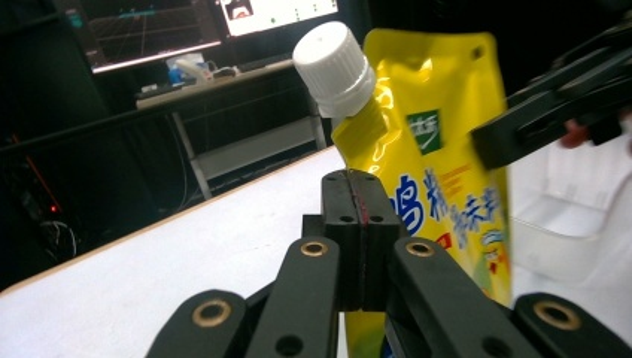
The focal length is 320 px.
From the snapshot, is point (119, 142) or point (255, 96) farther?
point (255, 96)

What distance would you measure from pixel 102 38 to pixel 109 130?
1.874ft

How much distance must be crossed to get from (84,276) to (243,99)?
4.614 ft

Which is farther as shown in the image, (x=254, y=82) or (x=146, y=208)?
(x=146, y=208)

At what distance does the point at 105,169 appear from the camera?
1536 millimetres

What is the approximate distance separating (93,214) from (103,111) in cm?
57.4

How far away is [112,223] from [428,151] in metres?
1.88

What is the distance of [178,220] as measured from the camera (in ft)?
1.62

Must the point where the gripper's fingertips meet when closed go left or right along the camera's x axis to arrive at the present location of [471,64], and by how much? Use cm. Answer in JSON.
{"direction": "right", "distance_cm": 7.4}

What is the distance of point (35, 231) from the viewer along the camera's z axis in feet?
4.47

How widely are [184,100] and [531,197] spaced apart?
1.08 m

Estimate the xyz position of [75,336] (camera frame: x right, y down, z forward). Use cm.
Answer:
(-23.9, 15.6, 31.9)

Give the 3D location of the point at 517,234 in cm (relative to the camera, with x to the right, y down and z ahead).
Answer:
(16.5, 4.5, 26.3)

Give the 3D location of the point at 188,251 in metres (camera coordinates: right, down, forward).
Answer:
(-0.163, 0.092, 0.411)

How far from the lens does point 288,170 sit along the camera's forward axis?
0.58 meters

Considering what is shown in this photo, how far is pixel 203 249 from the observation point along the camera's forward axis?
0.41m

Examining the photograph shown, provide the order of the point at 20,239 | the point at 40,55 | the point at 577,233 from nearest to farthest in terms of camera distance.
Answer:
1. the point at 577,233
2. the point at 20,239
3. the point at 40,55

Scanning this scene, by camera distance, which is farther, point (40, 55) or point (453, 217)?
point (40, 55)

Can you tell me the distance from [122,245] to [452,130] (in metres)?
0.47

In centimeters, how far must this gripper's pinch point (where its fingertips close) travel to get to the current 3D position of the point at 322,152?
50.6

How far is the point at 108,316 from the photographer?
333mm

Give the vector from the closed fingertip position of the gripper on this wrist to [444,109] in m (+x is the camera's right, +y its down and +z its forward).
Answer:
(0.055, -0.043, 0.050)

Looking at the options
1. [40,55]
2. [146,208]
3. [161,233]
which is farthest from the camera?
[146,208]

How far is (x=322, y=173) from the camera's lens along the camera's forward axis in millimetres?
530

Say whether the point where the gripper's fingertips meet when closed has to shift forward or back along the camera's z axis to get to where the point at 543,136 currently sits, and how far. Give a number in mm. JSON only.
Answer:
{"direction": "forward", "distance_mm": 51}

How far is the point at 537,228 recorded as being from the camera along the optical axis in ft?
0.81

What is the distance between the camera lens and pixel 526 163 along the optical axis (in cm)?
32.3
